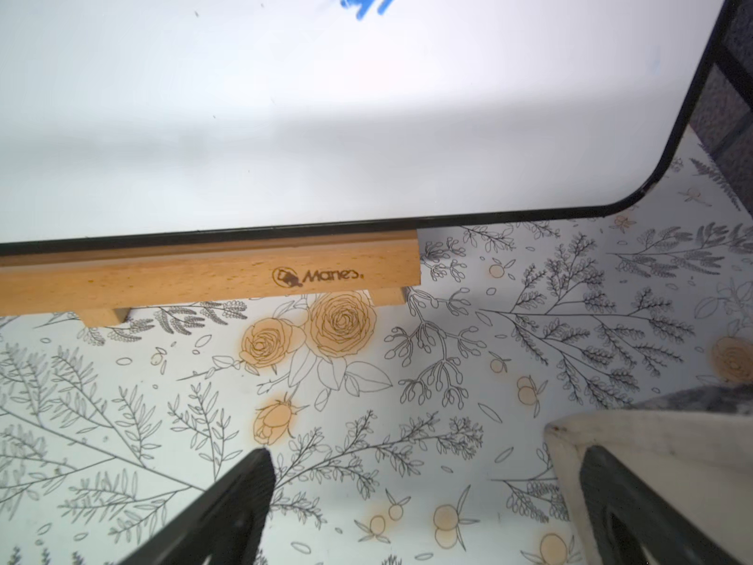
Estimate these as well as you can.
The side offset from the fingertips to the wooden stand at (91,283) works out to 5 inches left.
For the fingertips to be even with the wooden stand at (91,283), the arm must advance 2 inches.
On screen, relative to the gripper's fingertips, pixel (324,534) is lower.
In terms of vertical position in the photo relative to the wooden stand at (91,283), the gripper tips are further down.
